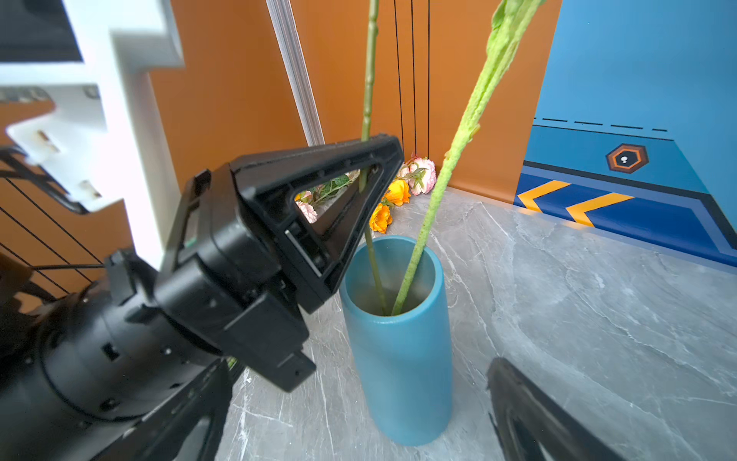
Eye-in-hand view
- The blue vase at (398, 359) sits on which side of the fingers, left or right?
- Right
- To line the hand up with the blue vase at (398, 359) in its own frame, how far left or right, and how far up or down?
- 27 millimeters right, then 65 millimeters down
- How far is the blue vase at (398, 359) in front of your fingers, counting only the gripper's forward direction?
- 52 millimeters
